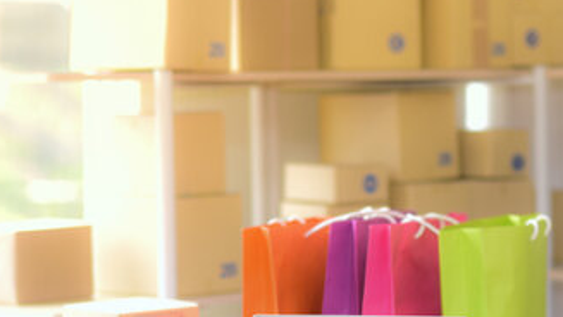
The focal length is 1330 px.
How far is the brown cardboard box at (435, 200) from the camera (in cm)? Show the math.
Opposite edges: (390, 198), (470, 198)
Physical size ~ 21.5 cm
Apparent size = 470 - 390 = 80 px
Depth = focal length * physical size / apparent size = 1330 * 21.5 / 80 = 357.4 cm
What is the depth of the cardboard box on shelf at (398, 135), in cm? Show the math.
Opposite edges: (320, 139), (458, 134)
Physical size ~ 37.6 cm
Apparent size = sqrt((458 - 320)**2 + (139 - 134)**2) = 138 px
Depth = focal length * physical size / apparent size = 1330 * 37.6 / 138 = 362.4 cm
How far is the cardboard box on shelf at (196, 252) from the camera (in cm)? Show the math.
Opposite edges: (93, 245), (241, 245)
Physical size ~ 35.9 cm
Apparent size = 241 - 93 = 148 px
Depth = focal length * physical size / apparent size = 1330 * 35.9 / 148 = 322.6 cm
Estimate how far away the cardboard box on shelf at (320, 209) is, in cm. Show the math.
Opposite edges: (281, 204), (367, 206)
Physical size ~ 22.2 cm
Apparent size = sqrt((367 - 281)**2 + (206 - 204)**2) = 86 px
Depth = focal length * physical size / apparent size = 1330 * 22.2 / 86 = 343.3 cm
